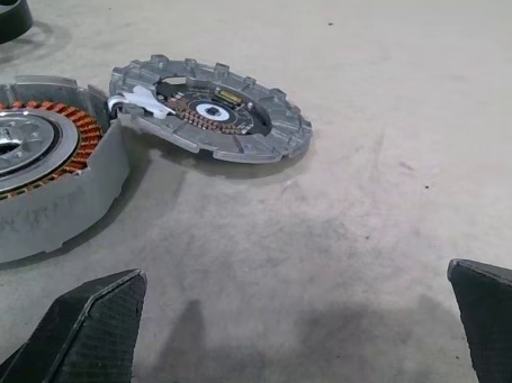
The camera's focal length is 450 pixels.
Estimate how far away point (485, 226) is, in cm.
17.0
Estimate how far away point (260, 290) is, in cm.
14.6
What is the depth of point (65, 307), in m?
0.074
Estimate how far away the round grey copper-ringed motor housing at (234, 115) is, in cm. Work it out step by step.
Actual span: about 8.7 cm
Endpoints: (111, 82), (310, 136)
Span in pixels = sqrt((310 - 111)^2 + (136 - 82)^2) = 206 px
Depth = focal length * actual span / span in pixels = 450 * 8.7 / 206 = 19.0 cm
